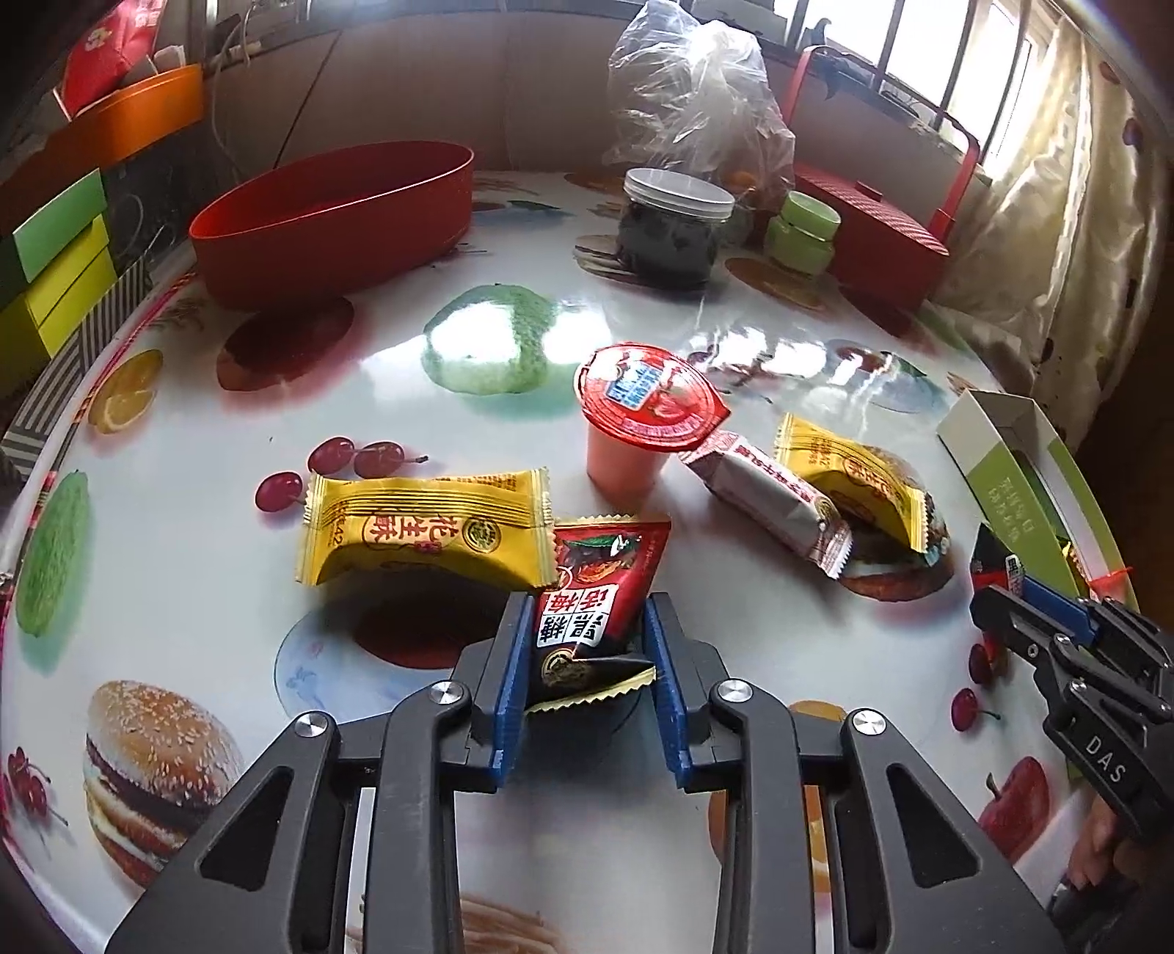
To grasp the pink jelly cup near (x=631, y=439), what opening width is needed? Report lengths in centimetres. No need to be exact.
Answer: It's about 5 centimetres across.
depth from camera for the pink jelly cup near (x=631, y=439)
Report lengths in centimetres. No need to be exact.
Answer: That's 12 centimetres.
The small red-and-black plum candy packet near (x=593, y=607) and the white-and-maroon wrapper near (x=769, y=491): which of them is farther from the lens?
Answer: Probably the white-and-maroon wrapper.
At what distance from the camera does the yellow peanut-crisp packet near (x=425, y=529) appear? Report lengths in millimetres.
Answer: Roughly 121 millimetres.
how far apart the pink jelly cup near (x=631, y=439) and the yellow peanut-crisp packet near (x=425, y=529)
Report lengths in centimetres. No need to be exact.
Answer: 6 centimetres or so.
